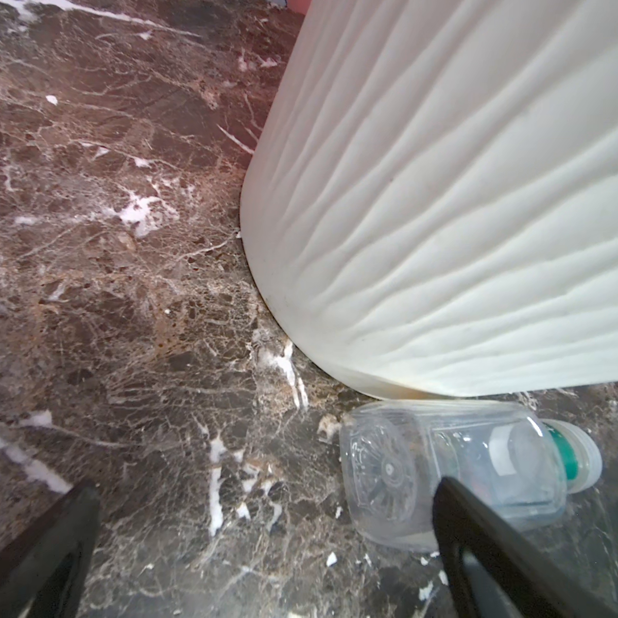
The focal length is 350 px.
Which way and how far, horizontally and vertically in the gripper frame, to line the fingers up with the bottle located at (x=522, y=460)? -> Right: 13.0 cm, down: 5.6 cm.
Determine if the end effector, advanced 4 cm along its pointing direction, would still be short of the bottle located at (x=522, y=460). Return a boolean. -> True
